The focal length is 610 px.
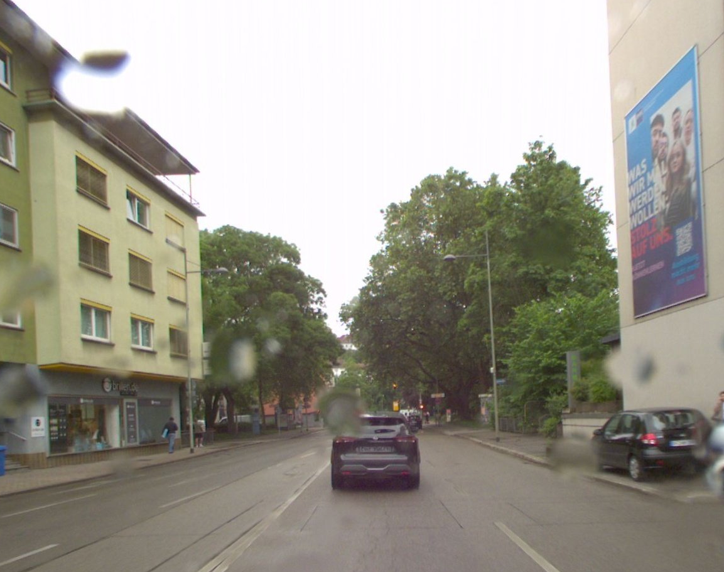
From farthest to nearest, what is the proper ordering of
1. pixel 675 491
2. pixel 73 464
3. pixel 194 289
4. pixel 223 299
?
pixel 223 299
pixel 194 289
pixel 73 464
pixel 675 491

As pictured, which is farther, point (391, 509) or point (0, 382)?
point (0, 382)

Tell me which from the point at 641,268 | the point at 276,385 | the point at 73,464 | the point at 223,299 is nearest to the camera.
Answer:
the point at 641,268

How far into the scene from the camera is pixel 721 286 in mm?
16075

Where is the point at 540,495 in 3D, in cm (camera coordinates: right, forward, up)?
(323, 1041, -370)

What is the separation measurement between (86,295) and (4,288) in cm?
320

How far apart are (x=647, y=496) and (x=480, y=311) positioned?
3532 cm

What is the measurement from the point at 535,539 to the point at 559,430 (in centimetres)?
2206

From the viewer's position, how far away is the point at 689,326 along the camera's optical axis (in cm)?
1741

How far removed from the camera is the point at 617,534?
6735 mm

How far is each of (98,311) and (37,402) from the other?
15.7 ft

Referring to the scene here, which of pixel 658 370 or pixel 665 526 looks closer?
pixel 665 526

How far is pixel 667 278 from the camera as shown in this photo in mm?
18591

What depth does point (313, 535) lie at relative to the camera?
706cm

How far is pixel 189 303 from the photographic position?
33.7m

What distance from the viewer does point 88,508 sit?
10.5 m

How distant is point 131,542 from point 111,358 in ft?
65.2

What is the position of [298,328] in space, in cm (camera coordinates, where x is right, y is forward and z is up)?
(-490, 4753, -335)

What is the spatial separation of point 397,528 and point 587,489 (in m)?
5.38

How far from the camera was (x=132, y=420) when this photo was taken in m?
28.0

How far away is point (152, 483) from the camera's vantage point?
14977mm

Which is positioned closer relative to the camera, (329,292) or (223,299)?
(223,299)

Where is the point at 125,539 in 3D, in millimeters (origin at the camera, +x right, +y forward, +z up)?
(-3009, 7305, -3144)
